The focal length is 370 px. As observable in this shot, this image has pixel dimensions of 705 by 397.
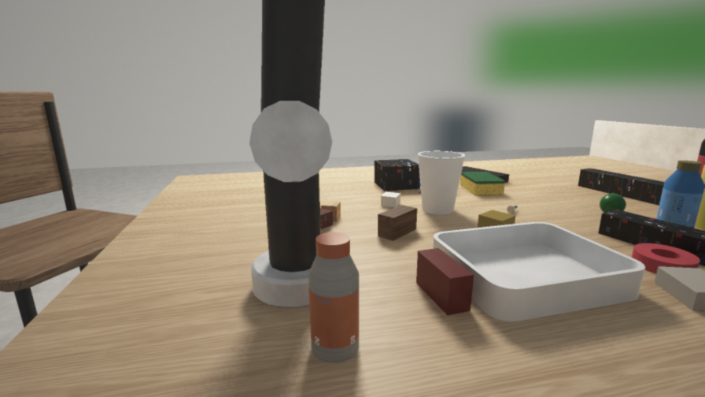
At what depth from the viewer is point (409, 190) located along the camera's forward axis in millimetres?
924

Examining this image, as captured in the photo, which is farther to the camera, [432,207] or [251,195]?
[251,195]

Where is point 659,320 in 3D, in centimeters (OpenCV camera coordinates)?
(32.5, 12.8, 39.3)

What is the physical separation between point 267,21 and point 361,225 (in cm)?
39.7

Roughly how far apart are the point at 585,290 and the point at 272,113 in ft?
1.249

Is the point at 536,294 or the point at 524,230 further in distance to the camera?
the point at 524,230

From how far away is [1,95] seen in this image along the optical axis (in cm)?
106.7

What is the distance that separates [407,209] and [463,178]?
0.364m

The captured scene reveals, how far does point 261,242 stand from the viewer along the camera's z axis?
605 millimetres

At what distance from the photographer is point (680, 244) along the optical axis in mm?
535

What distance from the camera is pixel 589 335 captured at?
0.368 meters

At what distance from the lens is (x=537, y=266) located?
509mm

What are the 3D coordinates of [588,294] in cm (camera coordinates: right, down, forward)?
(26.0, 10.6, 40.9)

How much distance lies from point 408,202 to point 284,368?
1.800 feet

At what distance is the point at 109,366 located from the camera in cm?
33.0

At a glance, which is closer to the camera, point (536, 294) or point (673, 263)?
point (536, 294)

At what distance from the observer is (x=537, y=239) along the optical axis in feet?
1.905

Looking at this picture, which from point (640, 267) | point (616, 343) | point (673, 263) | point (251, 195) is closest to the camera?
point (616, 343)

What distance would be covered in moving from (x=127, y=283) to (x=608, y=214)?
0.730m

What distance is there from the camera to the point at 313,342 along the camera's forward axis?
1.113 feet

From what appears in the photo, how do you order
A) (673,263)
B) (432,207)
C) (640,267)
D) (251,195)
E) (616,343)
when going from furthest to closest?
(251,195) > (432,207) > (673,263) > (640,267) > (616,343)

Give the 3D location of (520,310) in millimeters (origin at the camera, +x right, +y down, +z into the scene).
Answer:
(176, 117, 389)

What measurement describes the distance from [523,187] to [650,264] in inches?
18.15
